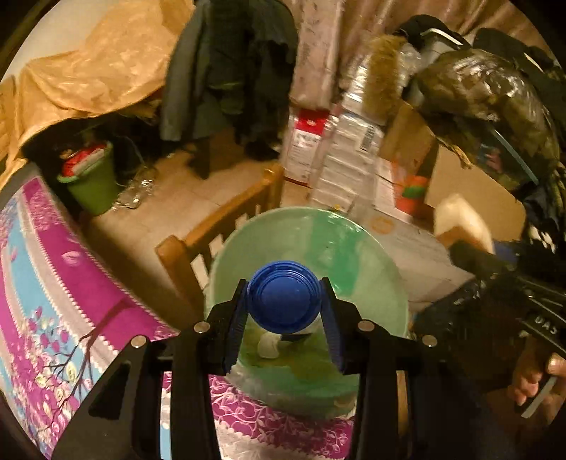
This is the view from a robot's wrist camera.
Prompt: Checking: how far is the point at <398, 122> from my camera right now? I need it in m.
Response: About 0.606 m.

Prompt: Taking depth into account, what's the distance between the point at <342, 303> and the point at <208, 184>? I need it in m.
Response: About 1.154 m.

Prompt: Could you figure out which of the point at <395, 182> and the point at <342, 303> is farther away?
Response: The point at <395, 182>.

